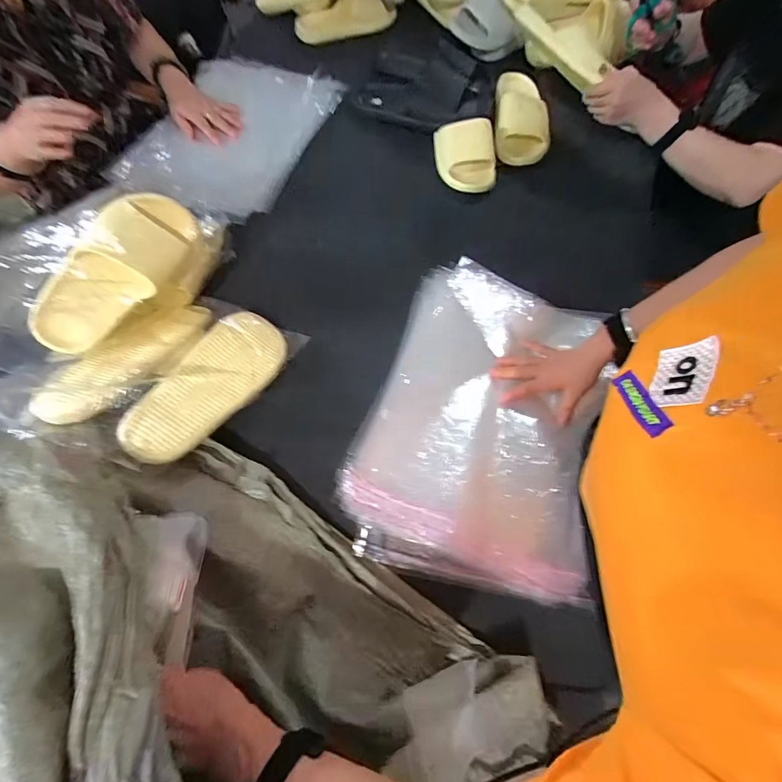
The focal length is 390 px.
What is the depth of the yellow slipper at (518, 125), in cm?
78.7
